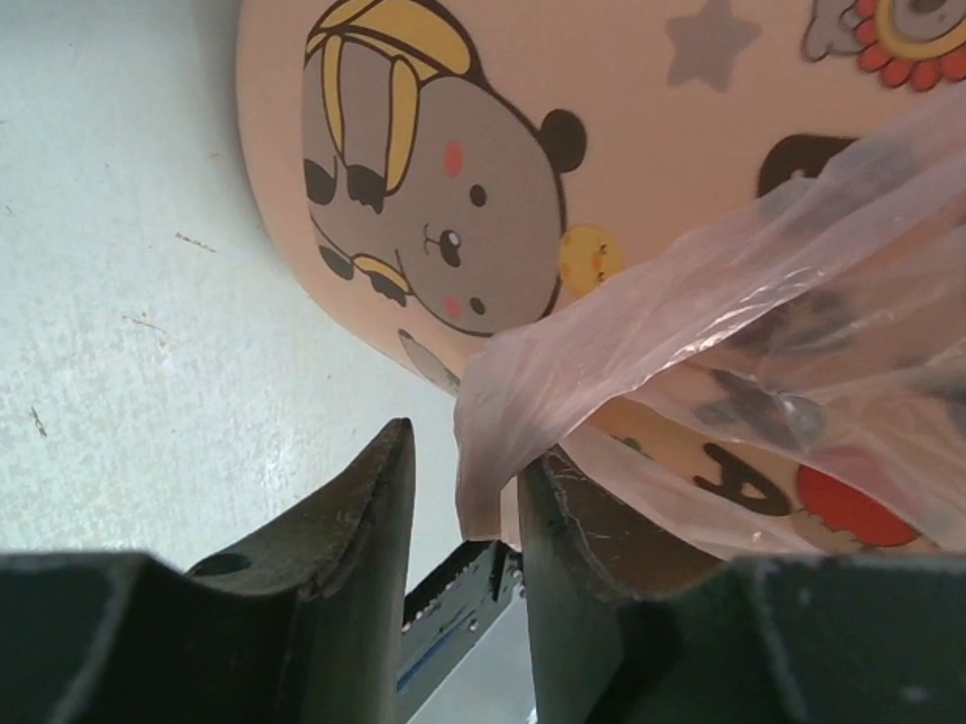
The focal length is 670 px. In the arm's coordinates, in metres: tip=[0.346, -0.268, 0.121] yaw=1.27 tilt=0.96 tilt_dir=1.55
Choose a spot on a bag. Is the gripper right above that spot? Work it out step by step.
Bag: pixel (874, 330)
Going straight down, the gripper lands at: (168, 283)
Error right in the picture: about 0.007 m
Error up in the picture: about 0.050 m, after correcting for the viewing angle (in raw pixels, the point is below the landing spot)
Picture right, in the arm's axes = (cos(yaw), sin(yaw)) = (cos(1.27), sin(1.27)) = (0.296, 0.955)
Picture up, in the arm's axes = (-sin(yaw), cos(yaw)) = (-0.955, 0.296)
Move = error right * picture right + error up * picture up = 0.007 * (0.296, 0.955) + 0.050 * (-0.955, 0.296) = (-0.046, 0.021) m
New position = tip + move = (0.346, -0.268) + (-0.046, 0.021) = (0.300, -0.247) m
Distance to move = sqrt((-0.046)^2 + 0.021^2) = 0.051 m
Lined up (within 0.02 m)? 0.051 >= 0.02, so no
